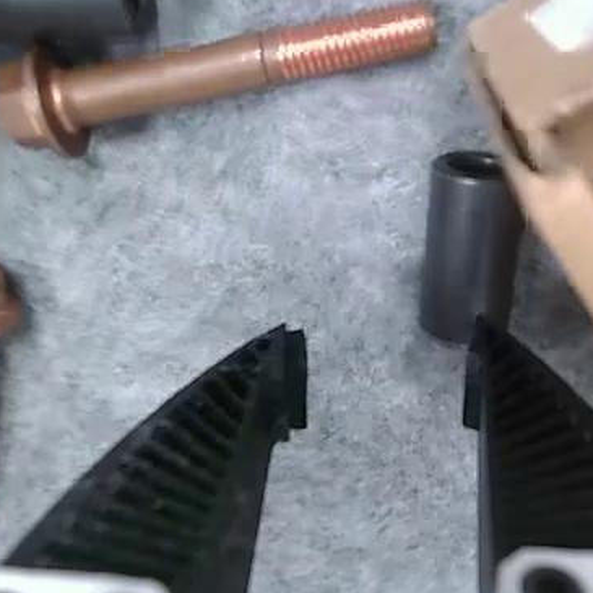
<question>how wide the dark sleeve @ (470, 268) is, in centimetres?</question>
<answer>1.7 cm</answer>
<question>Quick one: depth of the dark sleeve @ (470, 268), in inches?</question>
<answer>5.2 in</answer>
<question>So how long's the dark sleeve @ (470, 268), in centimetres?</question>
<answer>3.6 cm</answer>
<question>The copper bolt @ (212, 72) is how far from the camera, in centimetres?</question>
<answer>12.3 cm</answer>
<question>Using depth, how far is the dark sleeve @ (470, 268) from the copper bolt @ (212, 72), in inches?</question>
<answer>2.2 in</answer>
